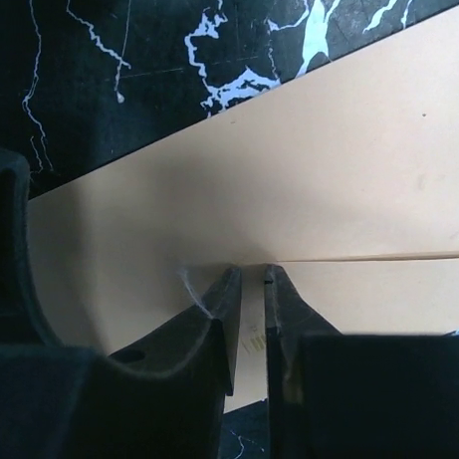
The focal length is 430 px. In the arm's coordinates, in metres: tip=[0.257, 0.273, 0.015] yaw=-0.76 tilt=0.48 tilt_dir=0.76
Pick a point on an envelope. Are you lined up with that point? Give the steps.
Envelope: at (408, 160)
Spot straight below the gripper: (250, 272)
Gap right in the image ≈ 0.051 m
Gap up in the image ≈ 0.040 m
Image right, in the arm's axes = (cos(yaw), sin(yaw)) = (cos(-0.76), sin(-0.76)) = (0.725, -0.689)
Image up, in the arm's axes = (-sin(yaw), cos(yaw)) = (0.689, 0.725)
Move = gap right * image right + gap up * image up = 0.051 * (0.725, -0.689) + 0.040 * (0.689, 0.725) = (0.065, -0.006) m
Target = tip + move = (0.257, 0.273) + (0.065, -0.006) = (0.322, 0.267) m
Length of the move = sqrt(0.065^2 + (-0.006)^2) = 0.065 m
Lined up (within 0.02 m)? 0.065 >= 0.02, so no
